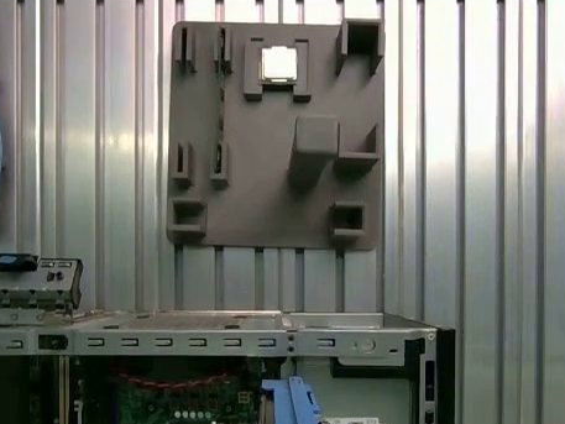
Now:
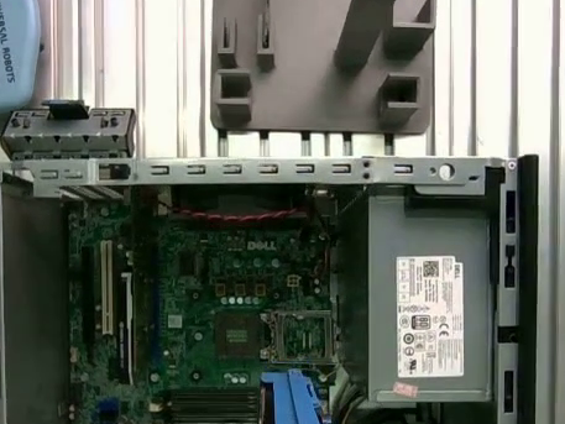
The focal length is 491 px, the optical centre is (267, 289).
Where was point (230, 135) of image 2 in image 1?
[186, 249]
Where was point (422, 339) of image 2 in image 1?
out of view
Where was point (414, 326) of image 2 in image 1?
out of view
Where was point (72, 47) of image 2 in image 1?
[34, 164]
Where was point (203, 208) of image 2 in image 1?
[139, 370]
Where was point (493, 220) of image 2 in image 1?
[415, 386]
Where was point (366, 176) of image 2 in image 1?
[291, 349]
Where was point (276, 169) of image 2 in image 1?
[204, 343]
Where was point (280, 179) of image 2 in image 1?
[208, 352]
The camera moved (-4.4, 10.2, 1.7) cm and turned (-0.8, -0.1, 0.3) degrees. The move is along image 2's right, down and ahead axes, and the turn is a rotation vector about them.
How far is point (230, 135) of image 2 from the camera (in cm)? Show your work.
Match in image 1: (186, 249)
Lens distortion: small
Corrected for the turn = (186, 249) rotated by (0.8, 0.1, -0.3) degrees = (187, 243)
Disparity in y = 243 - 135 = 108 px
Pixels from centre = 243 - 289 = -46 px
Depth = (focal length × move down - pixels from centre × move ahead) / disparity = (491 × 10.2 - (-46) × 1.7) / 108 = (5008.2 - (-78.2)) / 108 = 5086.4 / 108 = 47.1 cm
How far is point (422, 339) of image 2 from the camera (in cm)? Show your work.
Match in image 1: out of view, so can't triangulate
Estimated depth ≈ 31.2 cm
